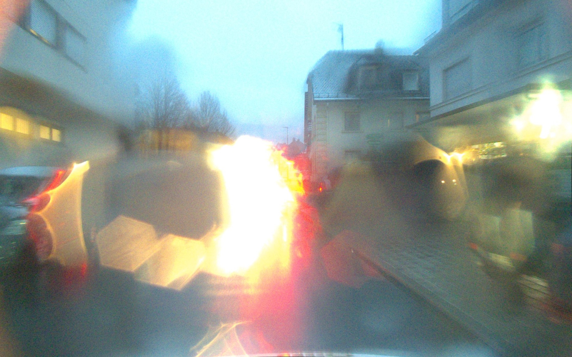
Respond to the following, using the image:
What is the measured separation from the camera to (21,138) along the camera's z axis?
14.3 m

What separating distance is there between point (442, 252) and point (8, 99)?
12.2 m

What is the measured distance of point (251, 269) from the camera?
25.3 ft

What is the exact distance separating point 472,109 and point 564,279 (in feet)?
47.0

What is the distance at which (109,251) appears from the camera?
75.9 feet

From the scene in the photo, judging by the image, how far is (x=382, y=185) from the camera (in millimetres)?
14720

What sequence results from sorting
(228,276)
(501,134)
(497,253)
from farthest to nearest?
1. (501,134)
2. (228,276)
3. (497,253)

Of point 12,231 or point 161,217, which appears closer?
point 12,231

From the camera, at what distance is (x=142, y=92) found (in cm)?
2892

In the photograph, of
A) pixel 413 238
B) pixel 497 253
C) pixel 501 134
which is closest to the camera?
pixel 497 253

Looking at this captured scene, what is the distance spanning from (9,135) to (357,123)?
80.6 feet

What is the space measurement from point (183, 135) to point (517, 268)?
2573 cm

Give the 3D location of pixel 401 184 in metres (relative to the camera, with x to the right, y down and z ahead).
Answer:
(3.45, 0.25, 14.93)

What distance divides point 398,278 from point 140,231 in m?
24.4

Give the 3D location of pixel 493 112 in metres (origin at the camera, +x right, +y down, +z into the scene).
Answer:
(7.41, -2.22, 17.60)

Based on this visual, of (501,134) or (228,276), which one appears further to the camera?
(501,134)

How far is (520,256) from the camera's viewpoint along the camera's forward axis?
5724 millimetres

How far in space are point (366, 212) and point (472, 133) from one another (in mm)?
7172

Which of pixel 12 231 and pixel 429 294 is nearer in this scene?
pixel 429 294

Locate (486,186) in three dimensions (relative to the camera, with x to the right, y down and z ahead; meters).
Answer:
(2.68, 0.14, 6.59)

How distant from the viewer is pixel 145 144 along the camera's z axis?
29192 millimetres

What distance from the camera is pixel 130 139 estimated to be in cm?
2901

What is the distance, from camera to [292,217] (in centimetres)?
2124
